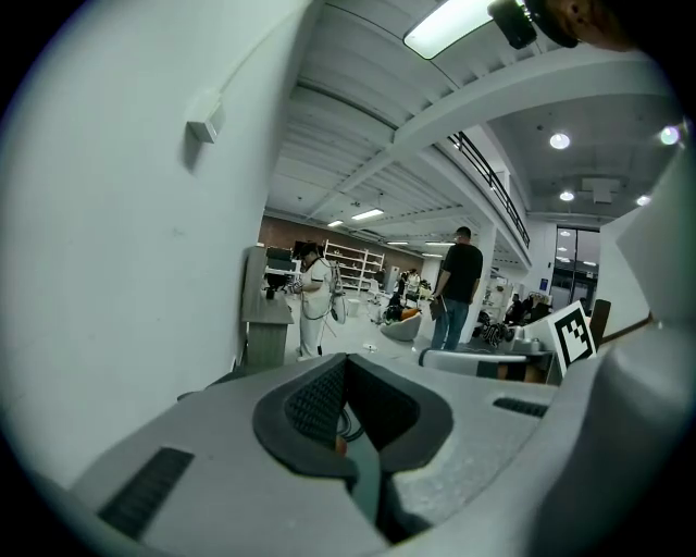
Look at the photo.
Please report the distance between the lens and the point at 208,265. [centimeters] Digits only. 52.2
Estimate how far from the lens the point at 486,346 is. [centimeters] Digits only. 255.2
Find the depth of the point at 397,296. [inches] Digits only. 130.0
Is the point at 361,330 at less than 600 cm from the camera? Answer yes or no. yes
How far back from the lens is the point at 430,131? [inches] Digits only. 41.4
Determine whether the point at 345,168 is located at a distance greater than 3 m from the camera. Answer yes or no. no
